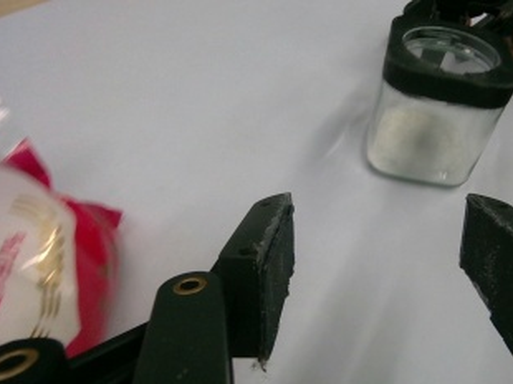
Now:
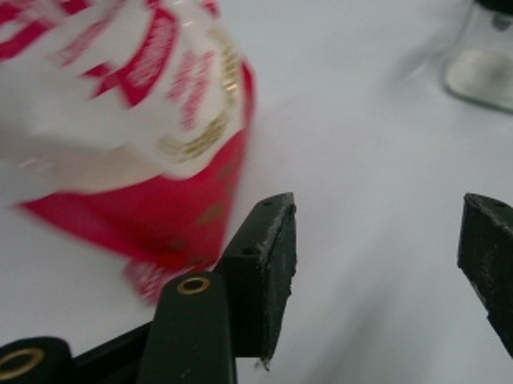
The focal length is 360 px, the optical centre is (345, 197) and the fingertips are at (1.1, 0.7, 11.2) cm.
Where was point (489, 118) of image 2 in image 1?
[420, 195]
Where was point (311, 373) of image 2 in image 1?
out of view
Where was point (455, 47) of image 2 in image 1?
[374, 119]
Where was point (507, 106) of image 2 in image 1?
[437, 182]
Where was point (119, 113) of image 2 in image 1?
out of view
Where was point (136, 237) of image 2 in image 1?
out of view
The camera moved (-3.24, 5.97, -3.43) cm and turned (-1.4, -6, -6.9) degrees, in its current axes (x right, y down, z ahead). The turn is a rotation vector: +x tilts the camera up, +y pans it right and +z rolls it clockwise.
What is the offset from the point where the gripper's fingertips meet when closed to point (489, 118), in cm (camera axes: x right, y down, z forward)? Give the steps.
Match in image 1: (420, 195)
Lens distortion: small
With the camera's turn undone = (420, 195) rotated by (1.4, 6, 6.9) degrees = (461, 198)
Parallax in y = 198 - 118 = 80 px
Pixels from centre = 198 - 197 = 1 px
Depth = (focal length * move down - pixels from centre * move ahead) / parallax = (360 * 5.97 - 1 * (-3.43)) / 80 = (2149.2 - (-3.43)) / 80 = 2152.63 / 80 = 26.9 cm
Right of the camera = (x - centre x) * depth / focal length = (489 - 345) * 26.9 / 360 = 10.8 cm
Down from the camera = (y - centre y) * depth / focal length = (118 - 197) * 26.9 / 360 = -5.9 cm
Offset = (right, down, depth) - fingertips = (10.8, -5.9, 26.9) - (1.1, 0.7, 11.2) = (9.7, -6.6, 15.7) cm
Between the fingers? no
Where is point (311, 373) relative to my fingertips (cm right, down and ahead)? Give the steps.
Match in image 1: out of view, so can't triangulate
Depth by eye: about 14.1 cm
Right of the camera = (x - centre x) * depth / focal length = (311 - 345) * 14.1 / 360 = -1.3 cm
Down from the camera = (y - centre y) * depth / focal length = (373 - 197) * 14.1 / 360 = 6.9 cm
Offset = (right, down, depth) - fingertips = (-1.3, 6.9, 14.1) - (1.1, 0.7, 11.2) = (-2.4, 6.2, 2.9) cm
Between the fingers? no
